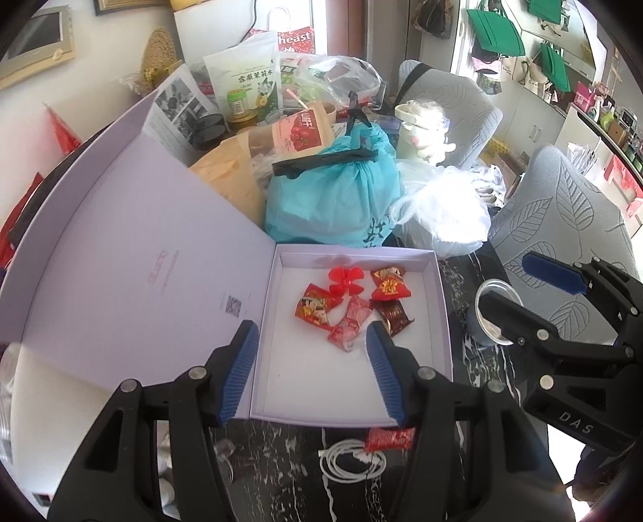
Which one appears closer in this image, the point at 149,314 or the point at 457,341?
the point at 149,314

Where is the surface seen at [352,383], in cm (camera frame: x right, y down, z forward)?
(4.2, 15.2, 27.7)

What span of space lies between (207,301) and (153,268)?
0.203 feet

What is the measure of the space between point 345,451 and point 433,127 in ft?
1.779

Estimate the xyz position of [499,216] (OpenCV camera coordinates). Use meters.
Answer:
(0.405, -0.100, 0.437)

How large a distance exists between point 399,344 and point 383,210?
175mm

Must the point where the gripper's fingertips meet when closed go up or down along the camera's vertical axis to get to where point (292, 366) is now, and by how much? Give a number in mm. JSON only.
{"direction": "down", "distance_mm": 99}

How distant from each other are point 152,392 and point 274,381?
9.56 inches

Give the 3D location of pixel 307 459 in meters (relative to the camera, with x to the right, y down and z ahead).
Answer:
(-0.015, 0.241, 0.226)

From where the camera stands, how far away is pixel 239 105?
15.72 inches

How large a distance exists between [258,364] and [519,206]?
1.815 feet

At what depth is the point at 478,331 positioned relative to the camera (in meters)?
0.269

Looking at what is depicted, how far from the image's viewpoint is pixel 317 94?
19.13 inches

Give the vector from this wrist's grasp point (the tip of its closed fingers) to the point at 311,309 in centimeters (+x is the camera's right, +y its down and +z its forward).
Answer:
(-1.0, 2.6, 17.4)

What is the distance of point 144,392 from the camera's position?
0.198 feet

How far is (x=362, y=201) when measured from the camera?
26.5cm

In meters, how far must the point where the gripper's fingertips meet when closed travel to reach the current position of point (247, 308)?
0.146

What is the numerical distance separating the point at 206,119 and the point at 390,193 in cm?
39.9

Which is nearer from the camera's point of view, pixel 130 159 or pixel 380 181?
pixel 130 159

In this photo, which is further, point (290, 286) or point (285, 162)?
point (290, 286)

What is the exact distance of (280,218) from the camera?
283mm

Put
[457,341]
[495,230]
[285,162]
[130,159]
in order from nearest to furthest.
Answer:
[130,159] → [285,162] → [457,341] → [495,230]

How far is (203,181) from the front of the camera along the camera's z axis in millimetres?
224

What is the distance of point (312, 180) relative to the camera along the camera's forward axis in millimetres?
265

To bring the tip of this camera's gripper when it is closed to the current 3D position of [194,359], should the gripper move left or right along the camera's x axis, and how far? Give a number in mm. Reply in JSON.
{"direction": "left", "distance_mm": 109}

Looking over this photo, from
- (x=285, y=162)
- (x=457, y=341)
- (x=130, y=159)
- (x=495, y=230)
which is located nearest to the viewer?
(x=130, y=159)

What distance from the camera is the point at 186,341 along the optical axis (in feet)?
0.593
